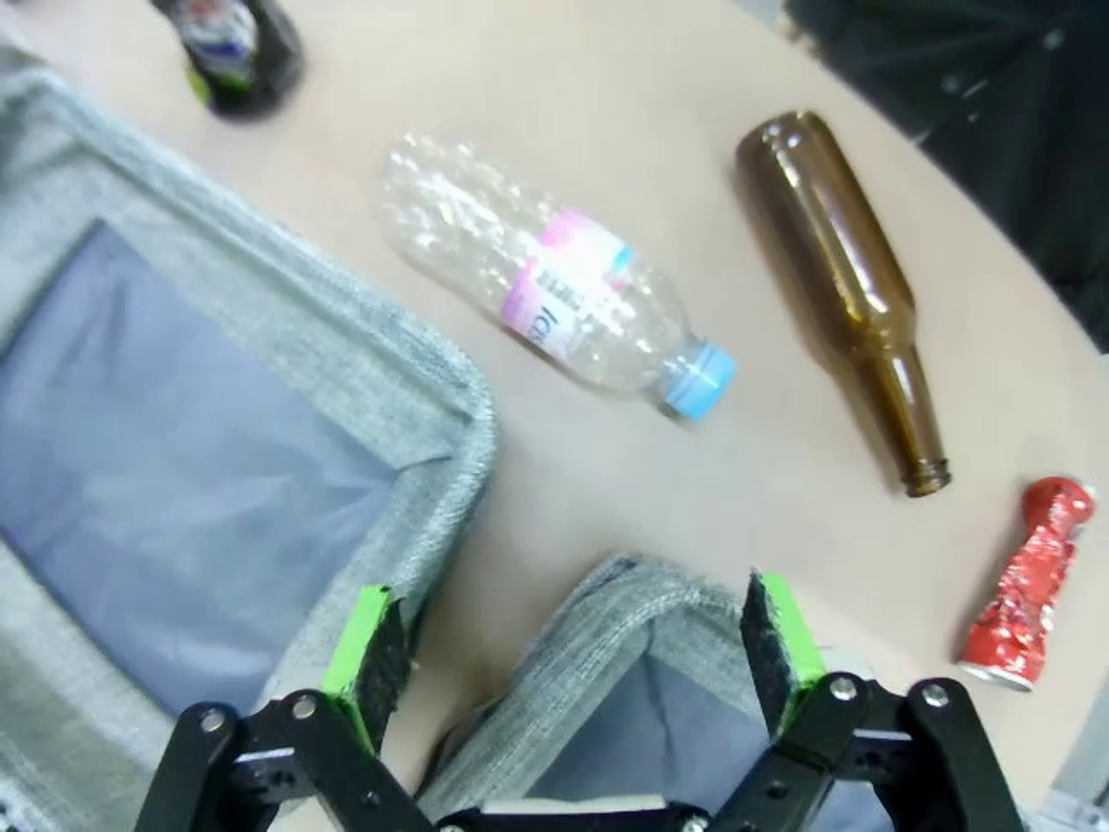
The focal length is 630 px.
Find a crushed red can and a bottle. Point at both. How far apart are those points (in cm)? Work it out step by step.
Crushed red can: at (1007, 642), depth ≈ 25.2 cm
Bottle: at (529, 259), depth ≈ 23.6 cm
Gap in the image plane ≈ 30.1 cm
Depth gap = 25.2 - 23.6 = 1.6 cm
Straight-line distance = sqrt(gap in the image plane^2 + depth gap^2) = sqrt(30.1^2 + 1.6^2) = 30.1 cm
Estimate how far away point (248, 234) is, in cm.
18.8
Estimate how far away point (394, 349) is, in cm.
19.2
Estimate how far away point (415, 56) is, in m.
0.30
